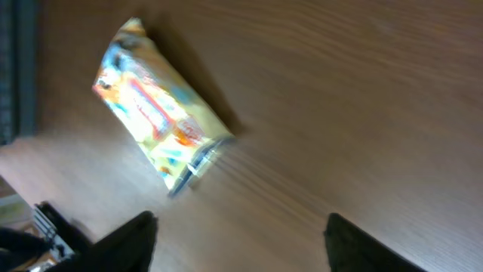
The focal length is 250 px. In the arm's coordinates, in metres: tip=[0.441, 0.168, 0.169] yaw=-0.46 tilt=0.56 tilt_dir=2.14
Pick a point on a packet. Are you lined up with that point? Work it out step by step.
Packet: at (179, 133)
Spot straight below the gripper: (322, 147)
Offset right in the image ≈ -0.159 m
Offset up in the image ≈ 0.006 m
Image right, in the arm's axes = (cos(yaw), sin(yaw)) = (cos(-0.46), sin(-0.46)) = (0.896, -0.444)
Image up, in the arm's axes = (-sin(yaw), cos(yaw)) = (0.444, 0.896)
Move = offset right × image right + offset up × image up = -0.159 × (0.896, -0.444) + 0.006 × (0.444, 0.896) = (-0.140, 0.076) m
New position = tip + move = (0.441, 0.168) + (-0.140, 0.076) = (0.301, 0.244) m
Length of the move = √((-0.140)² + 0.076²) = 0.159 m
Lined up (within 0.02 m)? 0.159 ≥ 0.02, so no
